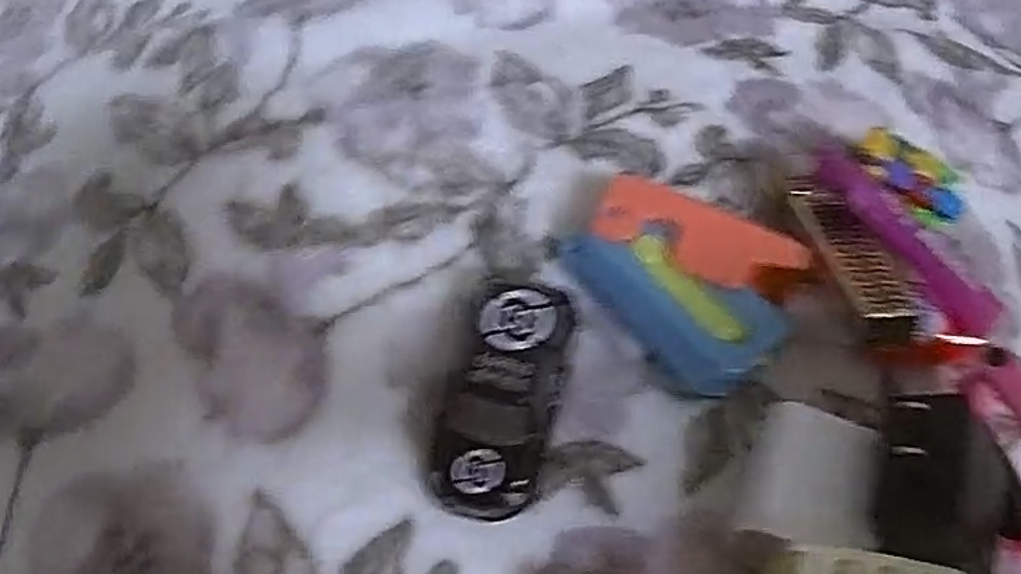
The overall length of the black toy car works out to 6.6 centimetres.
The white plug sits 20.2 centimetres from the camera.
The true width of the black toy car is 3.1 centimetres.
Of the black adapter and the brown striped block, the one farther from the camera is the brown striped block.
